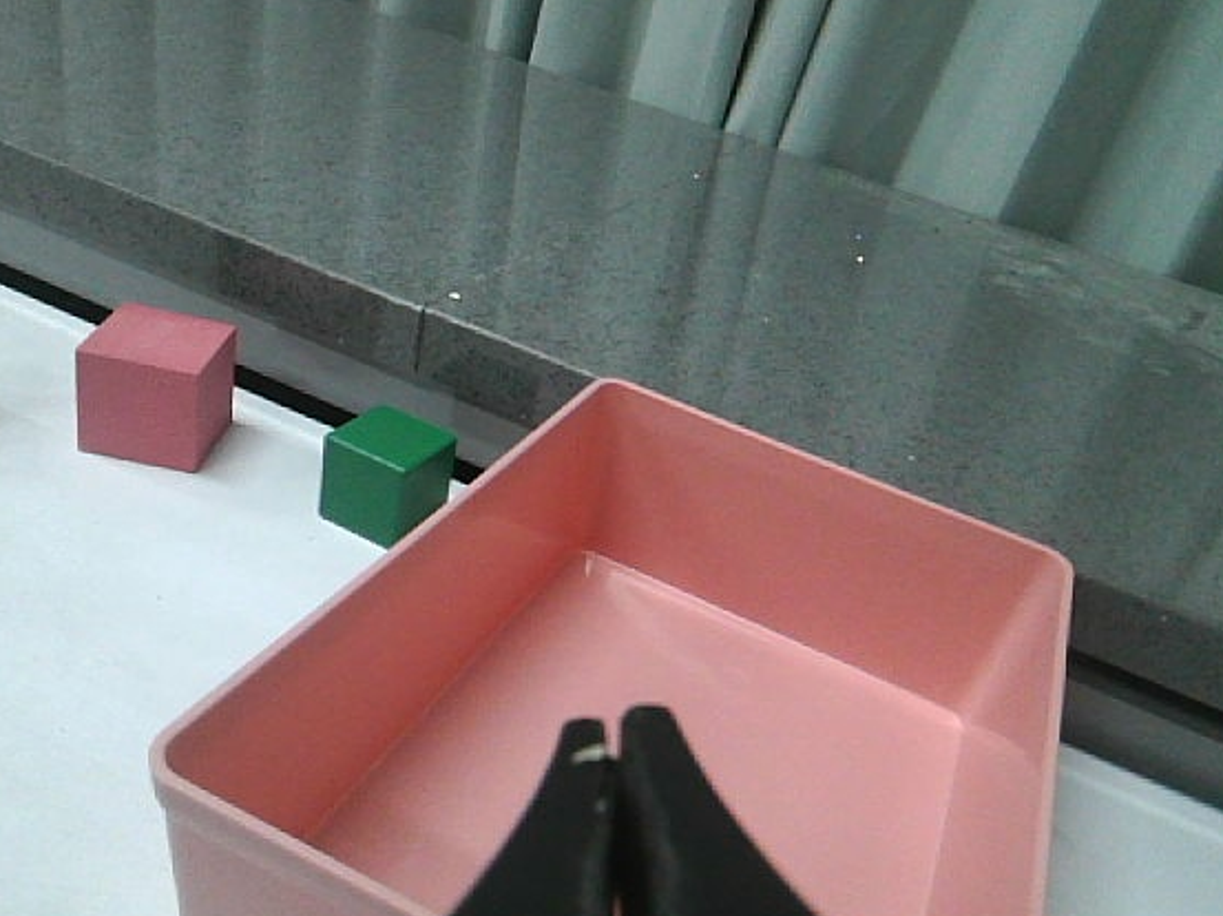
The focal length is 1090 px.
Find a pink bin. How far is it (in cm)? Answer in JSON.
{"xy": [850, 644], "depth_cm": 54.7}
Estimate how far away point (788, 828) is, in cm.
45.1
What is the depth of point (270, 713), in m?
0.341
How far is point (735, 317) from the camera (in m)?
0.678
